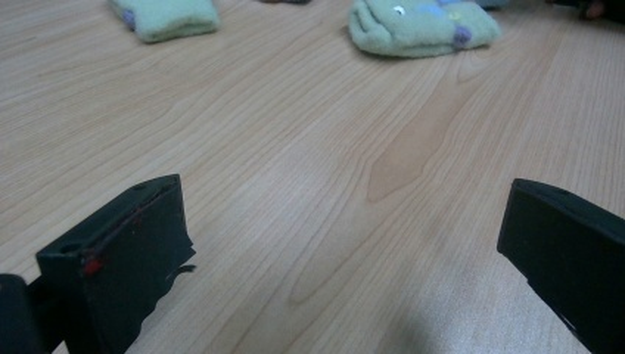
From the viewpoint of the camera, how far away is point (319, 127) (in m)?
0.184

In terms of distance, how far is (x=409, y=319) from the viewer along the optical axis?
114mm

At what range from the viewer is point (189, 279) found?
0.121 m

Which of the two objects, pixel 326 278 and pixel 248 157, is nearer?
pixel 326 278

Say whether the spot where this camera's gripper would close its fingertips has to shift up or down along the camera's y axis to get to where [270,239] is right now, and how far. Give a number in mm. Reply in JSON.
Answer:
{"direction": "down", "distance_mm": 19}

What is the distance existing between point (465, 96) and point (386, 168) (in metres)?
0.094

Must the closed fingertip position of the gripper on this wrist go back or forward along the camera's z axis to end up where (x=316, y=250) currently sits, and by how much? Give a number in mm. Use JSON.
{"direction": "forward", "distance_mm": 18}

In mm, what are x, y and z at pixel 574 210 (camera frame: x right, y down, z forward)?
(56, 7, 68)

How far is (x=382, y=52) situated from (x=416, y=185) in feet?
0.410

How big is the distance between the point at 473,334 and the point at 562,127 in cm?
15.3

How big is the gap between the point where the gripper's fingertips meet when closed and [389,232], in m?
0.038

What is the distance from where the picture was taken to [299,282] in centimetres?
12.2

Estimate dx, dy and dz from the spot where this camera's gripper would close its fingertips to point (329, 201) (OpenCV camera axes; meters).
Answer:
(-0.002, 0.004, 0.035)

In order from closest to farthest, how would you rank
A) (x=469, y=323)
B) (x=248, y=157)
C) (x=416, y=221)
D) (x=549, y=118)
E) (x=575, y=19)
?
(x=469, y=323)
(x=416, y=221)
(x=248, y=157)
(x=549, y=118)
(x=575, y=19)

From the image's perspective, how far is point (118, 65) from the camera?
221 millimetres

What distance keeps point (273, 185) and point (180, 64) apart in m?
0.132

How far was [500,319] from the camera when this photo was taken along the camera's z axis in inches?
4.55

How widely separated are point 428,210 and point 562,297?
0.256 feet

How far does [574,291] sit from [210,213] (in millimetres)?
126

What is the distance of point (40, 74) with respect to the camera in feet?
0.688

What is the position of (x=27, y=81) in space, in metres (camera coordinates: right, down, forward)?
(-0.183, -0.061, 0.203)

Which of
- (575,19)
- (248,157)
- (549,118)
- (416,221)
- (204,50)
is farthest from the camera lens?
(575,19)

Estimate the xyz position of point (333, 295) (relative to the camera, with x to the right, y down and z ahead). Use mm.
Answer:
(8, 44, 119)

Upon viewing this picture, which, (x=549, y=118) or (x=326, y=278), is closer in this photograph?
(x=326, y=278)

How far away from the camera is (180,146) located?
0.169m

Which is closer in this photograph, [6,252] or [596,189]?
[6,252]

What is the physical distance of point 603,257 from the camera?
0.200 feet
